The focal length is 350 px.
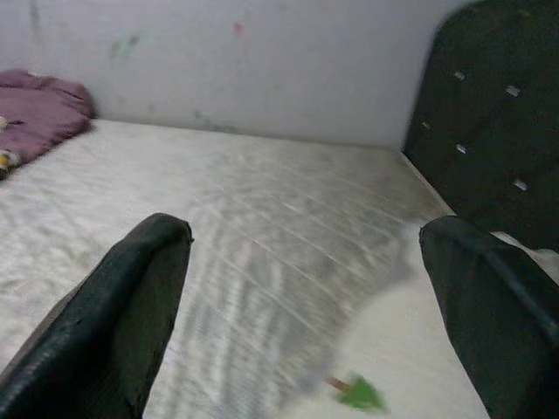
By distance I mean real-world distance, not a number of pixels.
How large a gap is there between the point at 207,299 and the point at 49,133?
2.915 feet

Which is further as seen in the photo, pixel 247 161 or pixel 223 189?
pixel 247 161

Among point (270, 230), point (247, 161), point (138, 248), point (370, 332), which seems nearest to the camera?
point (138, 248)

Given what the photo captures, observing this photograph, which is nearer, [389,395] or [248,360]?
[389,395]

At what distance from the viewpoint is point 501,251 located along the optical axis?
7.4 centimetres

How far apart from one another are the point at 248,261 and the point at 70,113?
0.940 metres

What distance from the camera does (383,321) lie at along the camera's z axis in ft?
1.427

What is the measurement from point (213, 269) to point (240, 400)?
0.883 ft

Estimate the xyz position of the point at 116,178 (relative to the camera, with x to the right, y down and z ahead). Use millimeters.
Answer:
(-448, -79, 972)

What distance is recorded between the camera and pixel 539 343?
60mm

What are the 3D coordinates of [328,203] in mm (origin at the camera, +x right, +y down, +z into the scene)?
(134, -10, 976)

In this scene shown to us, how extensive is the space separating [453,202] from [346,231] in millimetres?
369

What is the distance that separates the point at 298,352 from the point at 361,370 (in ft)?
0.611

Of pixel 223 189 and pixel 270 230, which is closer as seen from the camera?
pixel 270 230

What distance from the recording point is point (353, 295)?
671 millimetres

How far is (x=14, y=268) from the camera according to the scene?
2.095ft

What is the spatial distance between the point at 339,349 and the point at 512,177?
63.0 centimetres

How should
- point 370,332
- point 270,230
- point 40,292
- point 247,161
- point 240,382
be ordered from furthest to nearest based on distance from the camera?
point 247,161 > point 270,230 > point 40,292 > point 240,382 > point 370,332

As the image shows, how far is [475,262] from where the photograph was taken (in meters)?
0.077

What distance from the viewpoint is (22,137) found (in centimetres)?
107.5

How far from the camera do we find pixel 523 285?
0.214 ft

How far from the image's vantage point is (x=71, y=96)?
128.6cm

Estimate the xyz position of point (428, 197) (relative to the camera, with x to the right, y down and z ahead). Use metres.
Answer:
(0.449, -0.029, 1.073)
